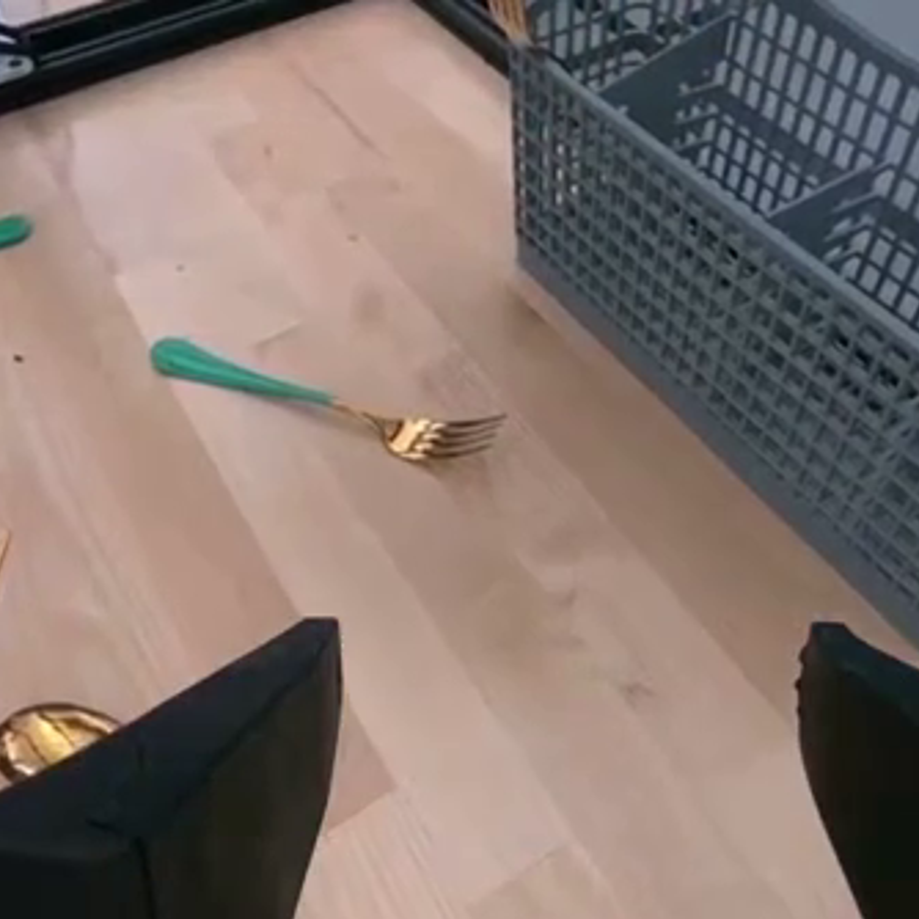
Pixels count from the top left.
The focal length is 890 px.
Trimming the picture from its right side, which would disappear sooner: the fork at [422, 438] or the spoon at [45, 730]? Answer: the fork
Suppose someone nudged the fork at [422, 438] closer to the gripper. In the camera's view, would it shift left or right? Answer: right
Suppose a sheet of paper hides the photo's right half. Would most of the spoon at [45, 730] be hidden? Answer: no
